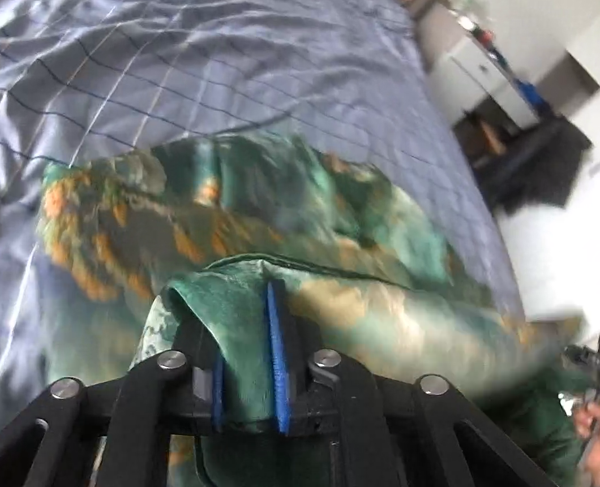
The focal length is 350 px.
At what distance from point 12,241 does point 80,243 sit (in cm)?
6.9

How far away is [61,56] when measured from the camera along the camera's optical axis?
10.43 inches

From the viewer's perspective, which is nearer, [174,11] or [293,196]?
[293,196]

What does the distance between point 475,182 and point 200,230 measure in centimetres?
82.0

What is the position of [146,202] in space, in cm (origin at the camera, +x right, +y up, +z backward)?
(-11.6, 3.0, -24.7)

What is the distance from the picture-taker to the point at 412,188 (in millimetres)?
624

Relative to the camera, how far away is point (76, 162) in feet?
0.844

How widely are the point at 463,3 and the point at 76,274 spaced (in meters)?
2.244

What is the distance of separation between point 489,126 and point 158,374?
2.545m

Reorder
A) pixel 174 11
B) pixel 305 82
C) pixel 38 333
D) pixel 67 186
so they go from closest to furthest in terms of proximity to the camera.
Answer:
pixel 38 333 → pixel 67 186 → pixel 174 11 → pixel 305 82

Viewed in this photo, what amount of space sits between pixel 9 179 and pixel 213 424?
279mm

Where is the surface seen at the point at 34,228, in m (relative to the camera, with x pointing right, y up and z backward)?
(-0.203, 0.006, -0.215)

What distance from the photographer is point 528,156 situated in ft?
5.517

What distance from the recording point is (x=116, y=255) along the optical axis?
209 mm

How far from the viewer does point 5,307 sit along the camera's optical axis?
0.177 m

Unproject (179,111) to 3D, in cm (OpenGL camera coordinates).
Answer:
(-13.7, 15.2, -36.6)

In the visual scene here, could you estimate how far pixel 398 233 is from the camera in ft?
1.526

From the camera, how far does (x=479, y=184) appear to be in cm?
195.4

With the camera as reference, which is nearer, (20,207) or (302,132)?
(20,207)

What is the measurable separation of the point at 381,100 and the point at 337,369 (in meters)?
0.776

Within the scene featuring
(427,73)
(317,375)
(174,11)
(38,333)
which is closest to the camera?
(317,375)

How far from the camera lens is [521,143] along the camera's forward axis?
67.68 inches

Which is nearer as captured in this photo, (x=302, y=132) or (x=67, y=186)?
(x=67, y=186)
